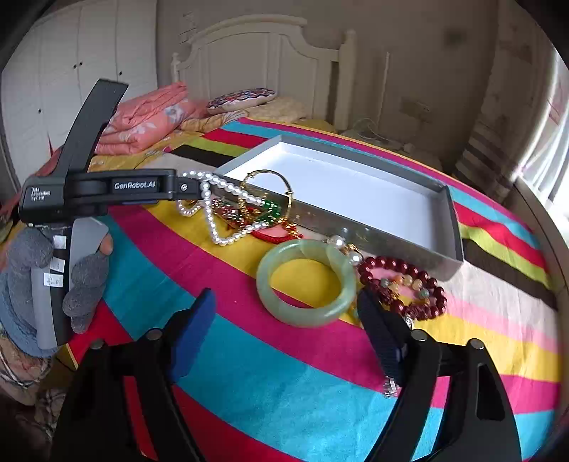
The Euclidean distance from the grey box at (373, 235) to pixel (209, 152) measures 33.0 cm.
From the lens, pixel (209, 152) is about 37.4 cm away.
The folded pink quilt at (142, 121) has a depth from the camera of 80.3 cm.
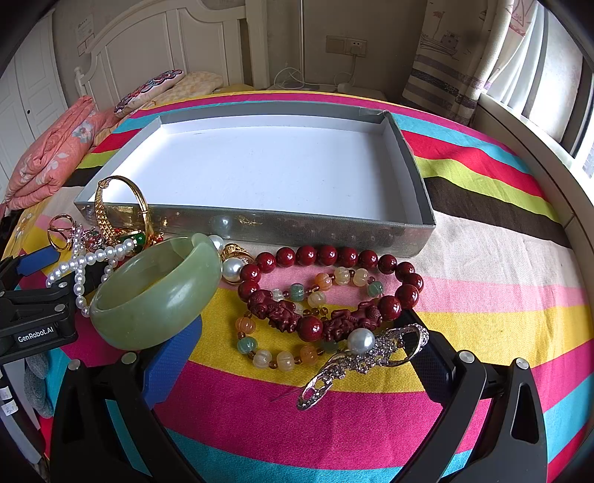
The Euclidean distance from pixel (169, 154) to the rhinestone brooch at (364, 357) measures 26.2 cm.
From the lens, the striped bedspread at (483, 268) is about 12.8 cm away.
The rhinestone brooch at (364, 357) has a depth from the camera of 8.6 cm.
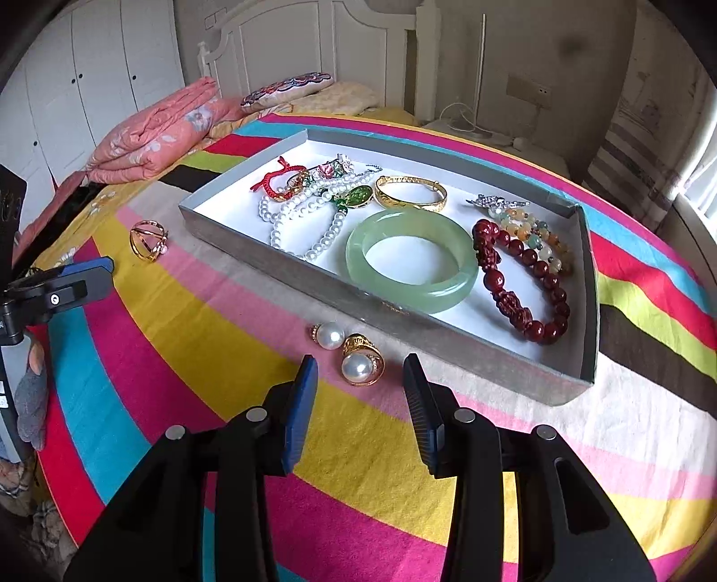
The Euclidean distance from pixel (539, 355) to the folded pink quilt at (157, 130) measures 121.8 cm.
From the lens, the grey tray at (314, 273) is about 13.5 cm away.
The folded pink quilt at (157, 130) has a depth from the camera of 68.3 cm.
